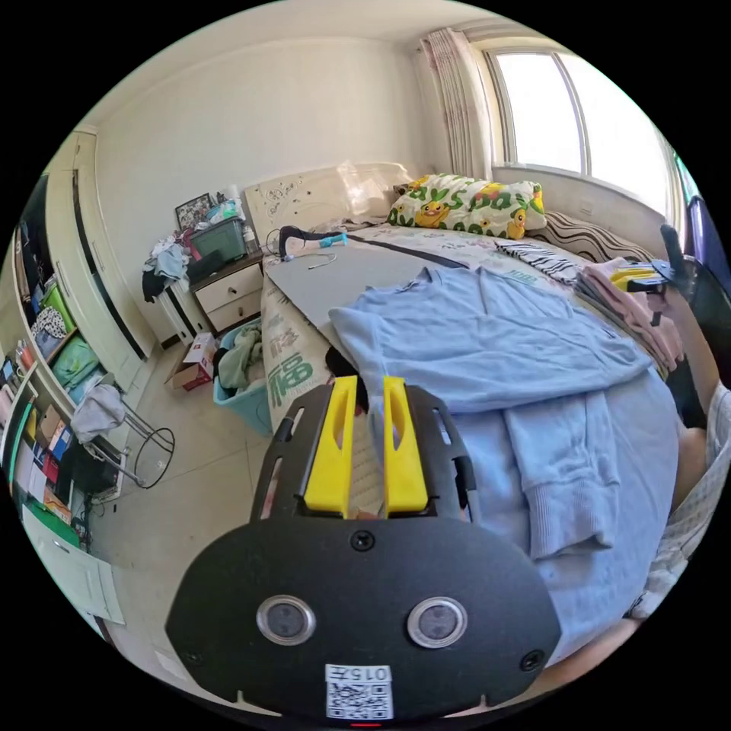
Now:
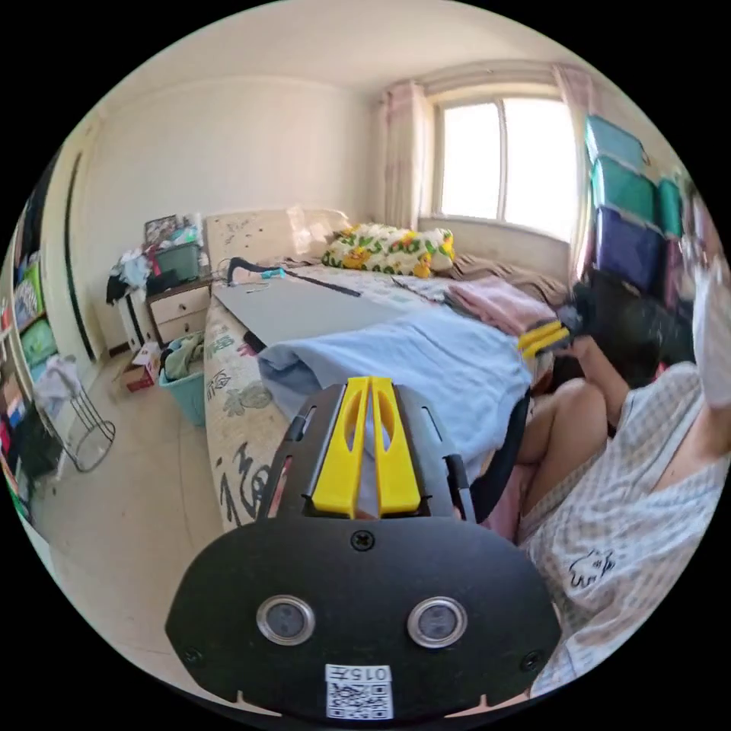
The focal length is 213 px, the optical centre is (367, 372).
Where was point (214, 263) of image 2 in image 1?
[261, 237]
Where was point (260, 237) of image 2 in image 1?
[309, 201]
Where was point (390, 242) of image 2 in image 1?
[471, 195]
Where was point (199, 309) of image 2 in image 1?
[253, 290]
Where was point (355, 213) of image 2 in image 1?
[415, 165]
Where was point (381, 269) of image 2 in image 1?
[466, 227]
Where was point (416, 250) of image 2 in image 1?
[506, 206]
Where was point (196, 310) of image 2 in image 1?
[249, 291]
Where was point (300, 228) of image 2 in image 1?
[353, 185]
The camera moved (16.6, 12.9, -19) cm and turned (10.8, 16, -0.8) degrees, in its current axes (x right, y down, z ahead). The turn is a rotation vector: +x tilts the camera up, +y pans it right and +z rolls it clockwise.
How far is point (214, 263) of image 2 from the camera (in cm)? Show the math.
Same point in image 1: (261, 237)
Lens distortion: too large to triangulate
Estimated depth ~ 152.3 cm
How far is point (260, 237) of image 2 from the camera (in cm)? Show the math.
Same point in image 1: (309, 201)
Lens distortion: too large to triangulate
Estimated depth ~ 169.0 cm
